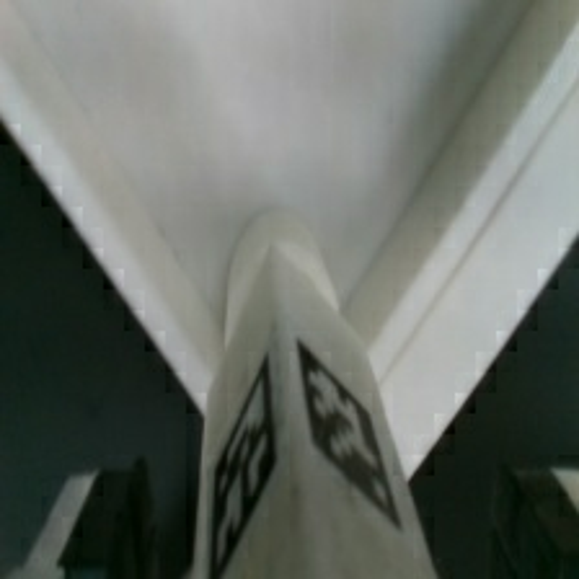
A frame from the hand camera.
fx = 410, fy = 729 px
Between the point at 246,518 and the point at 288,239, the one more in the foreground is the point at 246,518.
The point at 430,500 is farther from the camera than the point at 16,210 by 3 centimetres.
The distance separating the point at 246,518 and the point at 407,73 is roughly 10 centimetres.
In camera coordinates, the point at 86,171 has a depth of 11 centimetres.
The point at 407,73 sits 13 centimetres from the camera.
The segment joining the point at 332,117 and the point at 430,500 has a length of 9 centimetres.
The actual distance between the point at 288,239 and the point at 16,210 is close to 9 centimetres.
